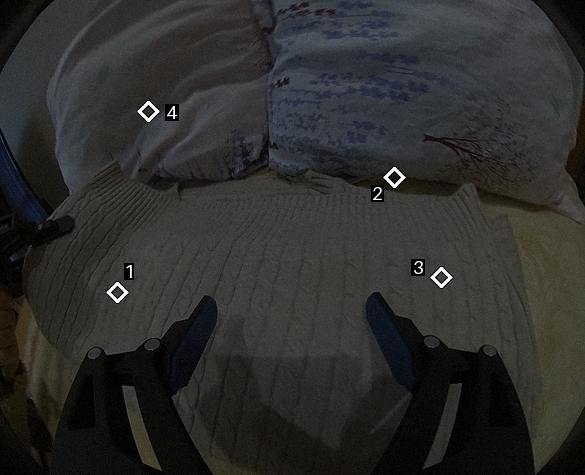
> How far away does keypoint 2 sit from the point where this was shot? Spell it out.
twenty centimetres
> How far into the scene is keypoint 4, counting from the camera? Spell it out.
twenty centimetres
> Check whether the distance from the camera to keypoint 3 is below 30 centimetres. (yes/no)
yes
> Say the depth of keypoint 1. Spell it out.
fourteen centimetres
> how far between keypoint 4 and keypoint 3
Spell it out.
thirty-three centimetres
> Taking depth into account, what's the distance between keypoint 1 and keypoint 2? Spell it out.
twenty-six centimetres
